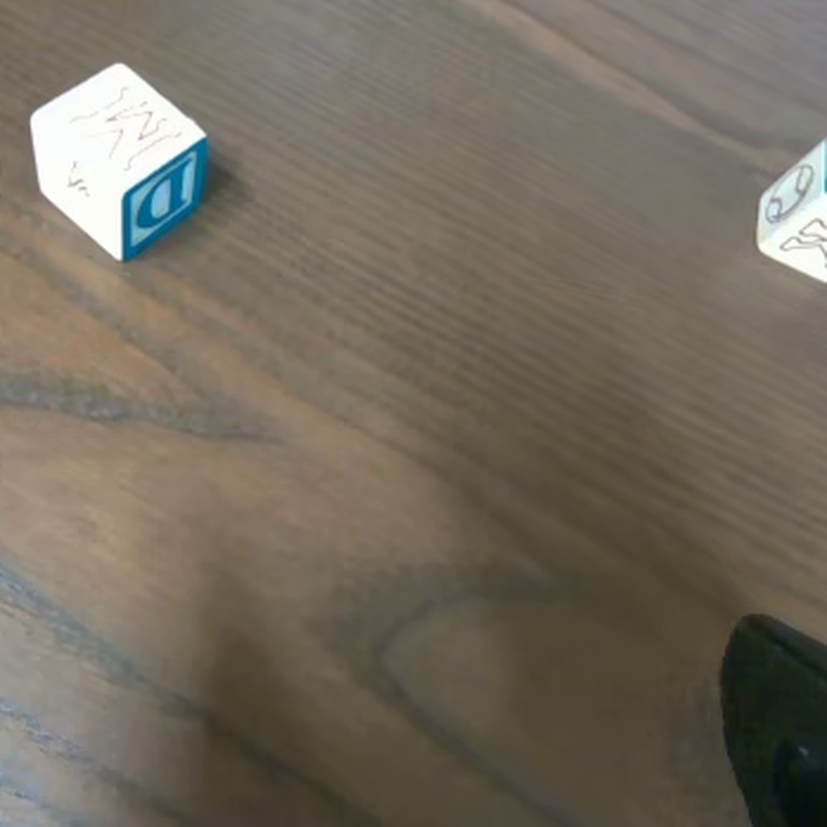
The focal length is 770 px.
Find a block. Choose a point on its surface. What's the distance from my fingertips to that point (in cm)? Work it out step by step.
Where the fingertips would meet: pixel (334, 679), depth ≈ 9.5 cm
Block: pixel (119, 148), depth ≈ 17.7 cm
Forward = object depth − fingertip depth = 17.7 − 9.5 = 8.2 cm
Right of the fingertips ≈ -5.0 cm
Down from the fingertips ≈ -9.2 cm
Distance = √(forward² + right² + down²) = √(8.2² + (-5.0)² + (-9.2)²) = 13.3 cm
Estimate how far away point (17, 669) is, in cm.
15.8
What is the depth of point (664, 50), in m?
0.297
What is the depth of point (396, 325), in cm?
21.5
